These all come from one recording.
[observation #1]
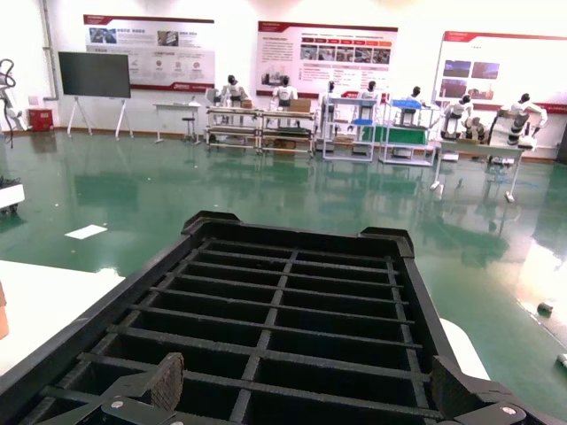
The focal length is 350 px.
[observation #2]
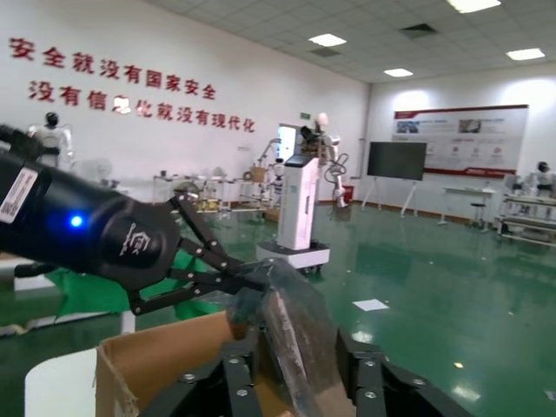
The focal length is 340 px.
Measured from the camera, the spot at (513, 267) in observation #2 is 4.15 m away.
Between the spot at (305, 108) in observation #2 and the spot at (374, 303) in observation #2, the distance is 5.40 m.
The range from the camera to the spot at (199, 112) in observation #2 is 6.09 m.
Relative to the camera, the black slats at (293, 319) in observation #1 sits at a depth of 0.38 m.
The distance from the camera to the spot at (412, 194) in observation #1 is 4.19 m.
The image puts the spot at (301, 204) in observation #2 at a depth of 3.24 m.
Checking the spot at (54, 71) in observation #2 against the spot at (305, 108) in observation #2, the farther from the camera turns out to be the spot at (305, 108) in observation #2.
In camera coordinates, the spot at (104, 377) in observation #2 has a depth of 0.42 m.
